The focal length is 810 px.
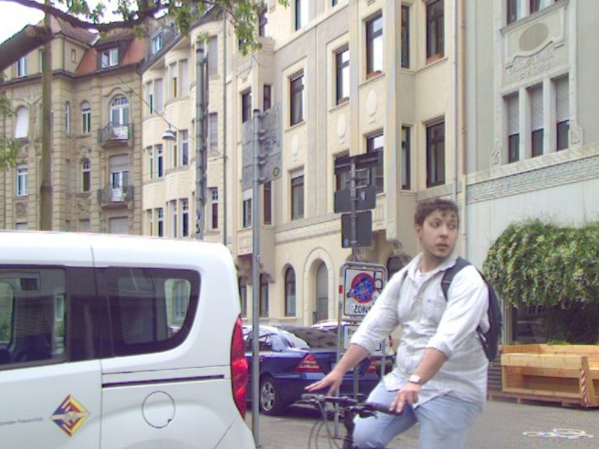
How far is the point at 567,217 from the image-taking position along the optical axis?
65.9 feet

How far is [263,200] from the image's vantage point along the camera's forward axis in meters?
38.5

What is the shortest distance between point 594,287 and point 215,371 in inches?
596

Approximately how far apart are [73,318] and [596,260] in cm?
1570

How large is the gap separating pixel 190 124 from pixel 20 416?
10.9 ft

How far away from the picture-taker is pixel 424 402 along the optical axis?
3.40 m

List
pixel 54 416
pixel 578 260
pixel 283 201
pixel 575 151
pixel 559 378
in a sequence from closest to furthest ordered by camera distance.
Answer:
pixel 54 416, pixel 559 378, pixel 578 260, pixel 575 151, pixel 283 201

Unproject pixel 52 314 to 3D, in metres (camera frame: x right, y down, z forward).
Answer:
(-1.20, 0.42, 3.84)

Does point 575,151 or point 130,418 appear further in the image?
point 575,151

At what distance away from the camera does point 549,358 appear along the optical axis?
14973mm

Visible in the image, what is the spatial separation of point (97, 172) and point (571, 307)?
120ft

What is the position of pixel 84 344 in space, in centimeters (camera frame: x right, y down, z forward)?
(-106, 57, 388)

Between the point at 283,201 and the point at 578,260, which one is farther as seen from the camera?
the point at 283,201

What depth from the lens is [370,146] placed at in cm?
2662

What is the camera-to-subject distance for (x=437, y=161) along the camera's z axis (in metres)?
25.8

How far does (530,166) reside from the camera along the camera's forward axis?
69.5 ft

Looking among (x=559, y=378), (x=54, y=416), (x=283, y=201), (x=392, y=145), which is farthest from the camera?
(x=283, y=201)

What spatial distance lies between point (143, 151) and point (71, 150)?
7.27 m

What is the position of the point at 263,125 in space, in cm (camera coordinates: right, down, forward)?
(-39, -98, 865)

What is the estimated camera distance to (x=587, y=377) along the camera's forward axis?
15.1 metres

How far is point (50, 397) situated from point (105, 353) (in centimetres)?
34

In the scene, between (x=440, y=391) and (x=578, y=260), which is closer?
(x=440, y=391)

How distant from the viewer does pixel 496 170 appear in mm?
22388
